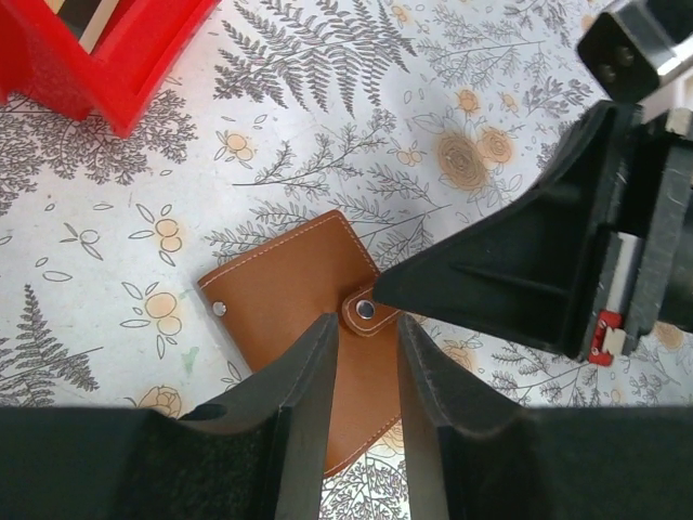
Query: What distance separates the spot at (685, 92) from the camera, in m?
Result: 0.422m.
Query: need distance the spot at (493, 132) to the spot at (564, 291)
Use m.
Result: 0.200m.
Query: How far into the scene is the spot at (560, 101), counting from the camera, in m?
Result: 0.393m.
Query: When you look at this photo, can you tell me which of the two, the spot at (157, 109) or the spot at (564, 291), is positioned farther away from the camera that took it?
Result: The spot at (157, 109).
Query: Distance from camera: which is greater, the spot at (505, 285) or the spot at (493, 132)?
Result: The spot at (493, 132).
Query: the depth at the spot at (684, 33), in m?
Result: 0.176m.
